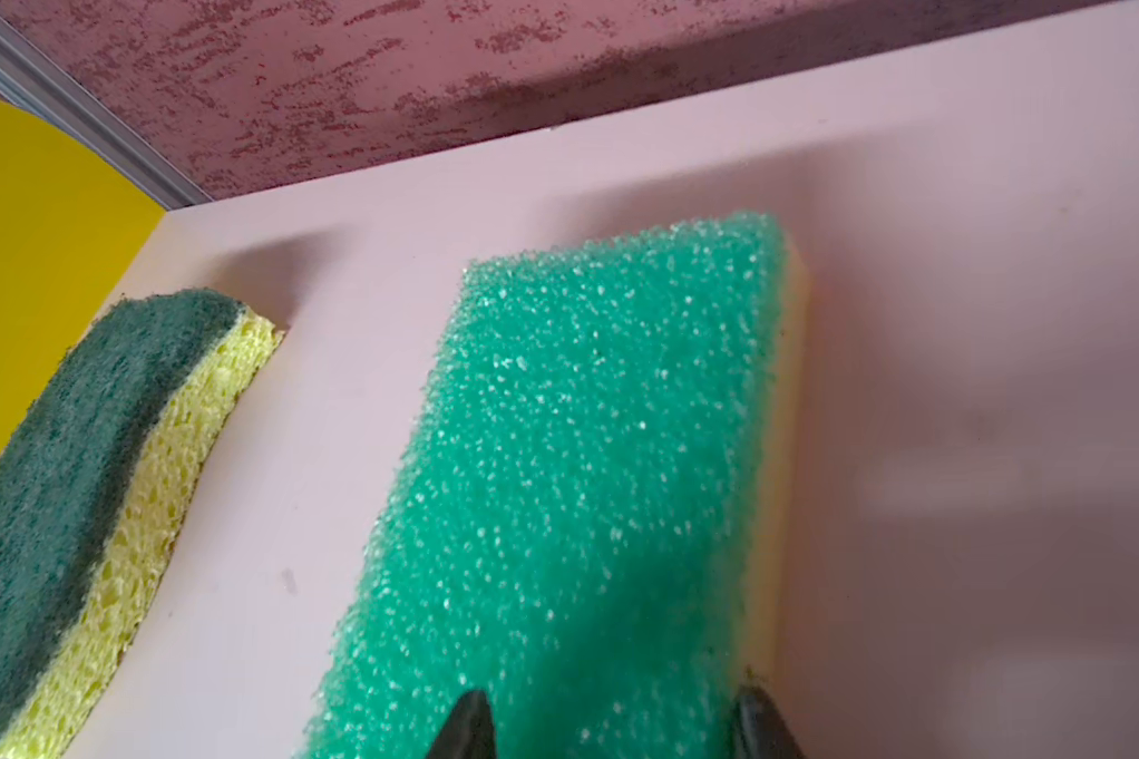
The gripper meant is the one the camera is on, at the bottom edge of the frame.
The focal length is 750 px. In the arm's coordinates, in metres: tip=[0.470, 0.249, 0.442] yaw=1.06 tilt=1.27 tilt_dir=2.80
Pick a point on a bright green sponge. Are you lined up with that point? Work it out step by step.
Bright green sponge: pixel (573, 545)
Going straight down, the gripper lands at: (592, 743)
Gap right in the picture ≈ -0.001 m
Gap up in the picture ≈ 0.025 m
Picture right, in the arm's axes = (cos(yaw), sin(yaw)) = (cos(1.06), sin(1.06)) = (0.489, 0.872)
Picture up, in the arm's axes = (-sin(yaw), cos(yaw)) = (-0.872, 0.489)
Move = gap right * picture right + gap up * picture up = -0.001 * (0.489, 0.872) + 0.025 * (-0.872, 0.489) = (-0.022, 0.011) m
New position = tip + move = (0.470, 0.249) + (-0.022, 0.011) = (0.448, 0.260) m
Distance to move = sqrt((-0.022)^2 + 0.011^2) = 0.025 m
Lined up (within 0.02 m)? 0.025 >= 0.02, so no
